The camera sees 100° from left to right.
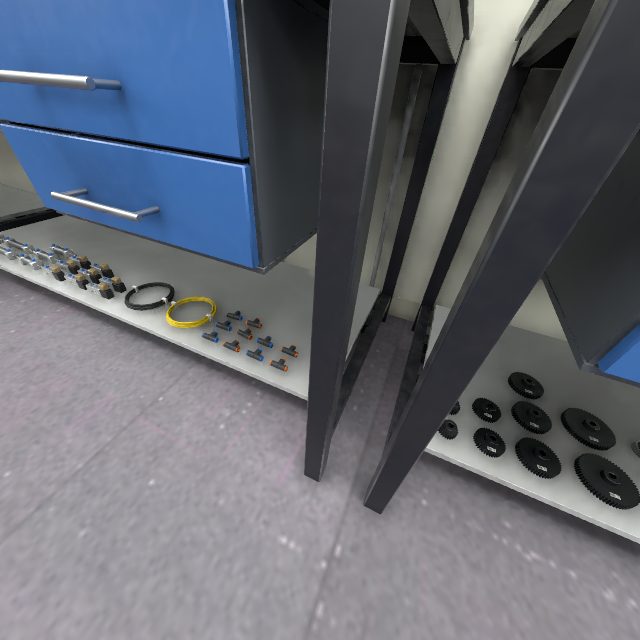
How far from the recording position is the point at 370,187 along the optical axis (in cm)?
24.5

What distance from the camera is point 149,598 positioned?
0.492 metres

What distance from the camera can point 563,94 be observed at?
0.161 meters

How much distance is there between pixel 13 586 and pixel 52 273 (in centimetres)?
88.6

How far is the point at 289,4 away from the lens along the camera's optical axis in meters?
0.255

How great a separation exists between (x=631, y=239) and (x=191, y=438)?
88.3 centimetres

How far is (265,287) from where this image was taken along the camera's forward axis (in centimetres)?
101.4

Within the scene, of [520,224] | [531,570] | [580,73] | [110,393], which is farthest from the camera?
[110,393]

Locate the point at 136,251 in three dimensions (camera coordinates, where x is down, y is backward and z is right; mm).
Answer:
(-298, -1169, -798)

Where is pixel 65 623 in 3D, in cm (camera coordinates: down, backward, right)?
(52.4, -46.4, -43.9)

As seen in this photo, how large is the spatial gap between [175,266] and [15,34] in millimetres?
844

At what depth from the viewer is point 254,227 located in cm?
31.9

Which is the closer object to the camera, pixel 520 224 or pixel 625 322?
pixel 520 224

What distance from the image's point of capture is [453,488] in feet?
2.186

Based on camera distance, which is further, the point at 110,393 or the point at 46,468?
the point at 110,393

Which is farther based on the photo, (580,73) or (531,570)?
(531,570)

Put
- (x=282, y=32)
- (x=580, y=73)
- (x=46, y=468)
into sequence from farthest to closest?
(x=46, y=468), (x=282, y=32), (x=580, y=73)

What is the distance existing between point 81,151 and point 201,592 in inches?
29.56

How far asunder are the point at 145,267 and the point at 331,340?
1036mm

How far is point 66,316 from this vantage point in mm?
1059

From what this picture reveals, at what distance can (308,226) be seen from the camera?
0.444 meters

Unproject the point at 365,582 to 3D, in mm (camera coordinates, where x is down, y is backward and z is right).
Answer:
(514, -526, 89)

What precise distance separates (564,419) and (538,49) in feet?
2.421
